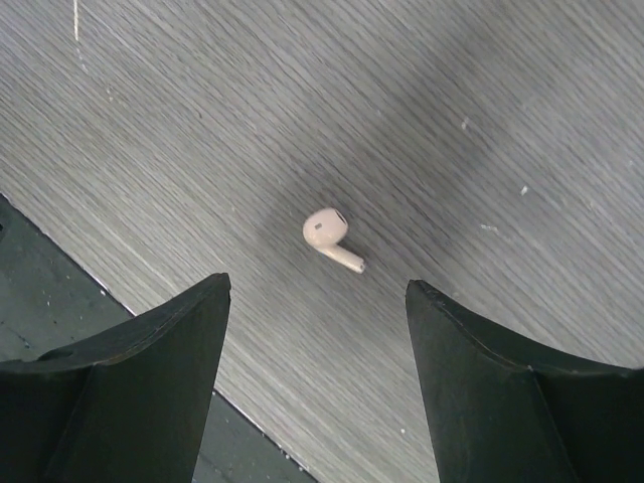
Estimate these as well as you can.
Operator: Who is nearer to the camera, point (x=478, y=68) or point (x=292, y=208)?
Robot: point (x=478, y=68)
Operator: Tell me the distance between point (x=478, y=68) and point (x=292, y=208). Give it in mm. No need to be exact. Digits only.
Robot: 89
Operator: How far away from the viewer does point (x=462, y=282) sit? Give it in mm. No need to be exact. Digits only.
Robot: 164
Operator: From the camera, how far is point (x=230, y=257)? Give it in mm. No need to be exact. Digits only.
Robot: 182
Operator: how far away is point (x=353, y=338) from the camera in this shot
Give it in mm. No need to be exact. Digits only.
Robot: 181
Operator: Find the depth of point (x=92, y=145). Give it in mm. No need to be exact. Digits only.
Robot: 180
Operator: What's the camera's distance to point (x=377, y=203)? Give it in mm. No need to be exact. Digits only.
Robot: 162
